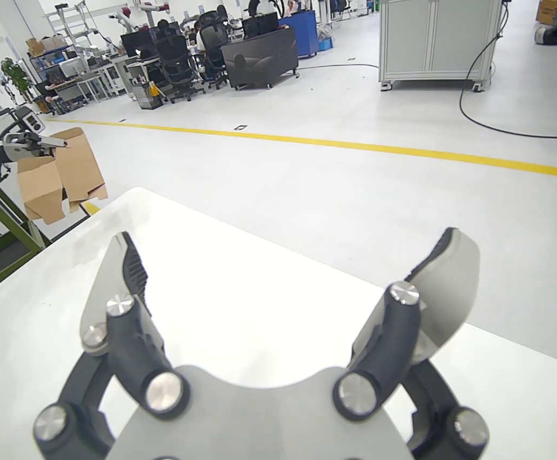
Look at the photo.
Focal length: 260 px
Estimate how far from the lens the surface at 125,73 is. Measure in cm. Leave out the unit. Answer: 323.6
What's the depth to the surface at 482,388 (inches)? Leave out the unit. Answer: 11.0
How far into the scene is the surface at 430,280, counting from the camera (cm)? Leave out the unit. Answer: 8.1
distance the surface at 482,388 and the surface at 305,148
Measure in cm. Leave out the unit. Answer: 197.6
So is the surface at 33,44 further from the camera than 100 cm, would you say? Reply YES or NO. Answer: YES
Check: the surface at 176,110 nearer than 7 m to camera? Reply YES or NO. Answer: YES
